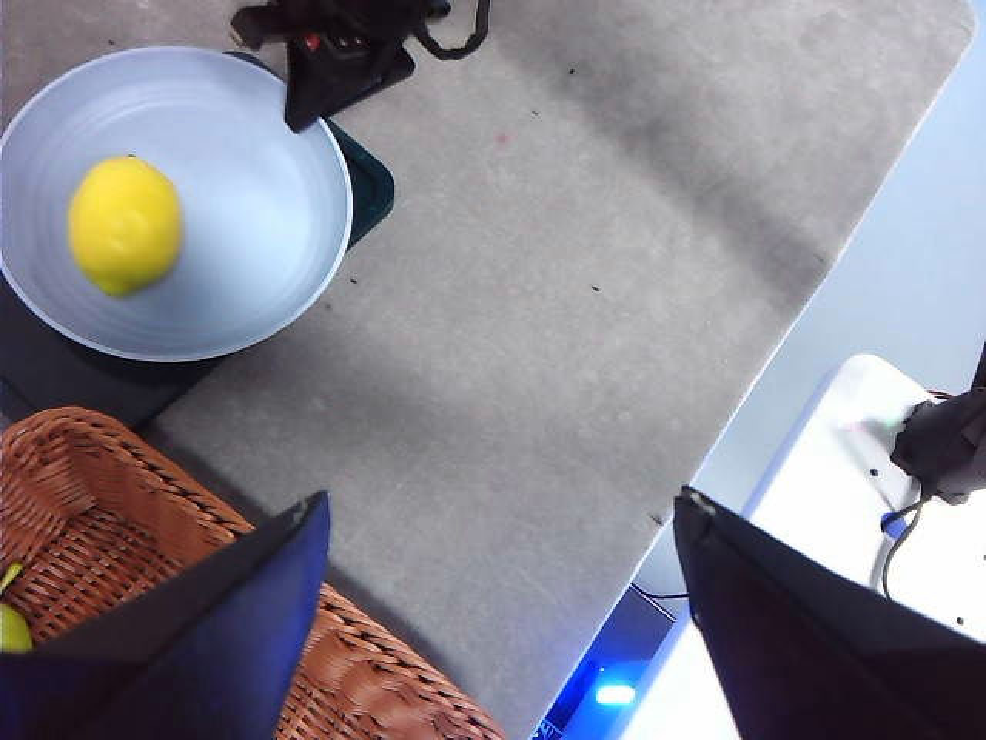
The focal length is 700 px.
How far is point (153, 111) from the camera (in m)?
0.460
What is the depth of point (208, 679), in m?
0.062
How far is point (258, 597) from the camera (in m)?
0.081
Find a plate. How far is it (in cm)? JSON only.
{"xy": [265, 193], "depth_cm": 46.3}
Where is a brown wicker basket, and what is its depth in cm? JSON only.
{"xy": [103, 517], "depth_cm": 38.1}
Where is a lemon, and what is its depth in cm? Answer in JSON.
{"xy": [125, 211], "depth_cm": 39.0}
